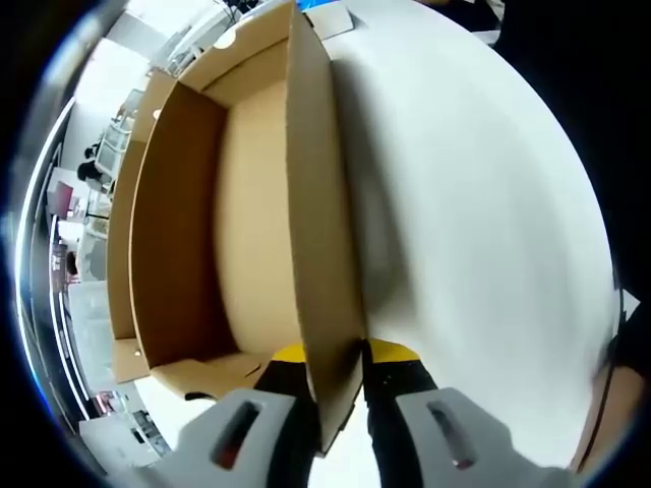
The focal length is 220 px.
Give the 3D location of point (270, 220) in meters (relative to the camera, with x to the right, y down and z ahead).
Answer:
(-0.057, -0.022, 0.167)

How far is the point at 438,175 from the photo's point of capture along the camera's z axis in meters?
0.129

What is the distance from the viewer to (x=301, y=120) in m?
0.081

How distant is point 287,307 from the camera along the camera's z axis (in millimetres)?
158

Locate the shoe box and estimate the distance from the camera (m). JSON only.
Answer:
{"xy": [244, 224], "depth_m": 0.176}

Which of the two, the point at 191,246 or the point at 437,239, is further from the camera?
the point at 191,246

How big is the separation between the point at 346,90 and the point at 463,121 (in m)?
0.106

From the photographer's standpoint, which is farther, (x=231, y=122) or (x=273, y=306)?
(x=231, y=122)

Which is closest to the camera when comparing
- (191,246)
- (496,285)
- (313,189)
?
(313,189)

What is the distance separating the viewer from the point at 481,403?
0.103 m

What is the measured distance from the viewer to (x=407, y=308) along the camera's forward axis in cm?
13.0

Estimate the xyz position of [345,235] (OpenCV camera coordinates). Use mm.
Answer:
(3, -7, 119)

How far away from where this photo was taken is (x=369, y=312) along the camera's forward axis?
13.8cm

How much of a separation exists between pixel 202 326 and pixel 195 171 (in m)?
0.159

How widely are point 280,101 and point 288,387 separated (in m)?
0.231

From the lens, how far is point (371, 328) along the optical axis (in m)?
0.137

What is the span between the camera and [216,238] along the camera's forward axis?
187mm

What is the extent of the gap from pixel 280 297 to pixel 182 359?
11.9cm
